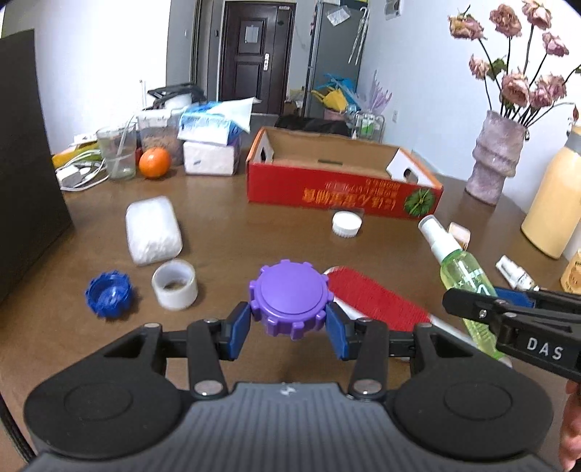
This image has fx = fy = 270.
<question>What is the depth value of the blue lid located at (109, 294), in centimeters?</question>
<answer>23.7 cm</answer>
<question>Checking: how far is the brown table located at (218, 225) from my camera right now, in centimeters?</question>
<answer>37.1 cm</answer>
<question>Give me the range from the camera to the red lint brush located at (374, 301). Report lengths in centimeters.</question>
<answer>24.8 cm</answer>
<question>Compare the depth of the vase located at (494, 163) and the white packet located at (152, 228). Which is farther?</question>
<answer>the vase</answer>
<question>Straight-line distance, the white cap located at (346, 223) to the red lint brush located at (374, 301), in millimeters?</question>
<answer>157 mm</answer>
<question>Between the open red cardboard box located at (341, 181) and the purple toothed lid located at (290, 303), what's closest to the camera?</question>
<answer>the purple toothed lid</answer>
